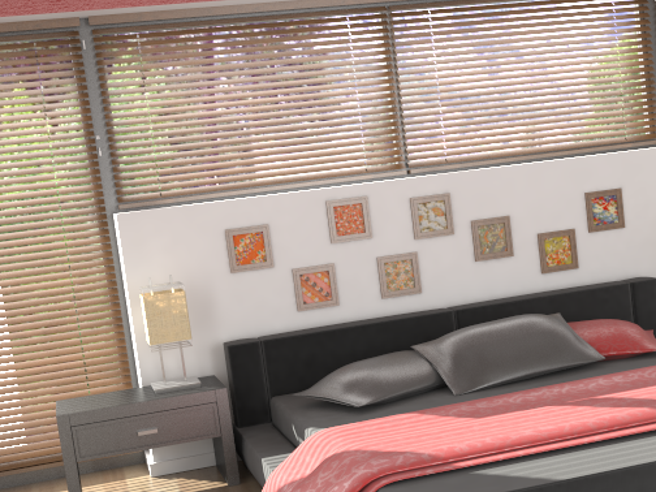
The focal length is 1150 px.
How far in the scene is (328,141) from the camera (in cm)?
576

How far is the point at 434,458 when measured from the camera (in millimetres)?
3528

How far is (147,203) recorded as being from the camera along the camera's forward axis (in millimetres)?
5492

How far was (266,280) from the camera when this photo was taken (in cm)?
537

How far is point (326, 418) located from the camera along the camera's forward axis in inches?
179

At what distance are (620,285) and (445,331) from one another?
3.02 feet

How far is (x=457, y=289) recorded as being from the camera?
557cm

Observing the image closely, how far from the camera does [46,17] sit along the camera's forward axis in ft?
17.4

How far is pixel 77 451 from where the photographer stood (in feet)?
15.6

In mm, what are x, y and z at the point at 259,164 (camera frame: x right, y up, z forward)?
(-329, 393, 5684)

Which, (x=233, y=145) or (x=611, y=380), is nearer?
(x=611, y=380)

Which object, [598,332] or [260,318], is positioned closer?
[598,332]

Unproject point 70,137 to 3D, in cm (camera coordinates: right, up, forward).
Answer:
(-117, 49, 541)

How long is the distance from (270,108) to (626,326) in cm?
198

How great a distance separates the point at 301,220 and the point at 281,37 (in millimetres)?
925

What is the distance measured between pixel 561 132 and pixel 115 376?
257cm

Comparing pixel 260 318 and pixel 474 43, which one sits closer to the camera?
pixel 260 318

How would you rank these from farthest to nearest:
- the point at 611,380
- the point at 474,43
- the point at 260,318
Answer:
1. the point at 474,43
2. the point at 260,318
3. the point at 611,380

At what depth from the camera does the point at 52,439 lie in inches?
214

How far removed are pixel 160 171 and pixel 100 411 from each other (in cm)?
128

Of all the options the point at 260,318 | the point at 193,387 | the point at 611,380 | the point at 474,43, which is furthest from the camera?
the point at 474,43

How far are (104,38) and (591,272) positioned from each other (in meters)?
2.60

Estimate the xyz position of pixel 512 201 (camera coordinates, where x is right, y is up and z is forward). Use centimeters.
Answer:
(90, 22, 563)
